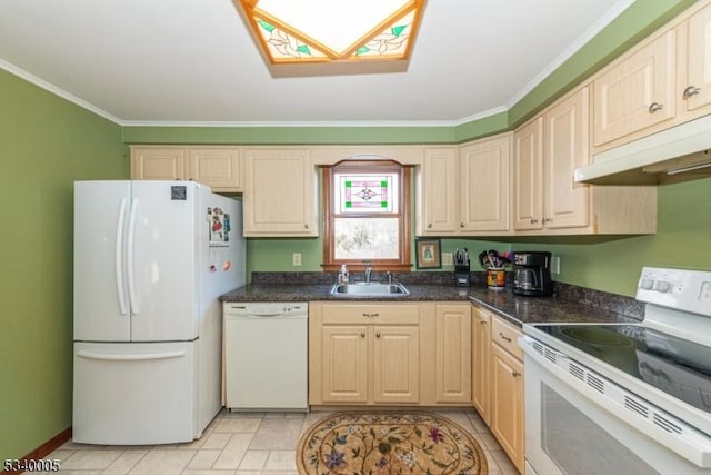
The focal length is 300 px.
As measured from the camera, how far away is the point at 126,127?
249 centimetres

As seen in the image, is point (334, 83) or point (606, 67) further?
point (334, 83)

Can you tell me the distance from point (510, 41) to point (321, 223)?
194 centimetres

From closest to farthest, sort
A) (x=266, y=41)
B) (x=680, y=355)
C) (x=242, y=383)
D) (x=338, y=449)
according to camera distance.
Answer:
(x=680, y=355), (x=266, y=41), (x=338, y=449), (x=242, y=383)

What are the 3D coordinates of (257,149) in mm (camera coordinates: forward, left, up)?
(2561, 837, 748)

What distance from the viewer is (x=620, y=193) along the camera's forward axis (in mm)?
1502

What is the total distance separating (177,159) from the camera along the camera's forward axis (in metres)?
2.55

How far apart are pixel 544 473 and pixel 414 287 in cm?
149

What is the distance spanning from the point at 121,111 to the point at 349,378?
8.74ft

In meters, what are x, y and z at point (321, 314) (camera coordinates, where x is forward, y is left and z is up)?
(2.24, 0.25, -0.57)

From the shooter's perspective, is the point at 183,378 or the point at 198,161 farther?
the point at 198,161

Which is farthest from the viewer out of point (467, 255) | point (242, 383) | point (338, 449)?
point (467, 255)

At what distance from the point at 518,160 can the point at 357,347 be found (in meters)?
1.82

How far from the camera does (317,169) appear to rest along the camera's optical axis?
9.16 feet

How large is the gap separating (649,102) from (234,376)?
9.20 feet

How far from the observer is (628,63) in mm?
1313

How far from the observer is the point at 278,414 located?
2281mm

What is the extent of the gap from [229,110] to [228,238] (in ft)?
3.23

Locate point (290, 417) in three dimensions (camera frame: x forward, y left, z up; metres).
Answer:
(2.24, 0.48, -1.34)

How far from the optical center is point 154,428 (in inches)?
75.1

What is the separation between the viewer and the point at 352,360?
7.34 ft

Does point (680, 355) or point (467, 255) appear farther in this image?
point (467, 255)

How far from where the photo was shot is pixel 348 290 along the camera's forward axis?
270cm
